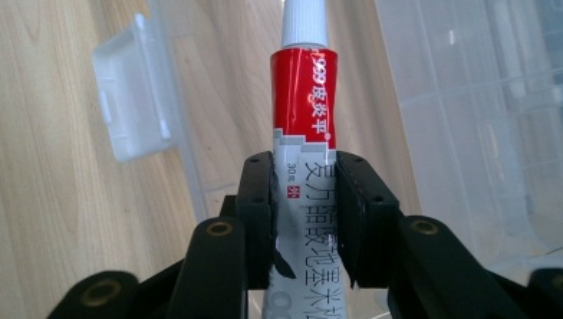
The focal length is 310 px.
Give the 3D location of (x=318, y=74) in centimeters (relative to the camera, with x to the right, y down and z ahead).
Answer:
(1.0, -2.4, 8.7)

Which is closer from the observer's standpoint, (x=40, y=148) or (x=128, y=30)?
(x=128, y=30)

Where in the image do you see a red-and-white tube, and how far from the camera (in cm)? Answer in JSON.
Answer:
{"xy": [305, 127], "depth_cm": 8.8}

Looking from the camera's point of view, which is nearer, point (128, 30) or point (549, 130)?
point (128, 30)

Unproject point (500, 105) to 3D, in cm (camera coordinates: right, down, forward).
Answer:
(22.3, -5.5, 31.7)

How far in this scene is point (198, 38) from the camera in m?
0.249

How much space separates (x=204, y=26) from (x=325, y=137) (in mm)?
204

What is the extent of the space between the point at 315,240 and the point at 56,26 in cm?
25.4

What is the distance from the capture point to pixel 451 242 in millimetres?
66

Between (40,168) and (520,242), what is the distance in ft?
1.432

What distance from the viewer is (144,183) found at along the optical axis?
23.7cm

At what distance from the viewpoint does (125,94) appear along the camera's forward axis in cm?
17.0

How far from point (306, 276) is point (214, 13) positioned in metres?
0.233

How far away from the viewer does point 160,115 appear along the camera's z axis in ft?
0.487

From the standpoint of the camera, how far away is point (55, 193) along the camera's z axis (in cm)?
22.3

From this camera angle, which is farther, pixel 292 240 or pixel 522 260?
pixel 522 260

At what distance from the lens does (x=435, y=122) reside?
29.9cm

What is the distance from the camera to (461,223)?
12.02 inches
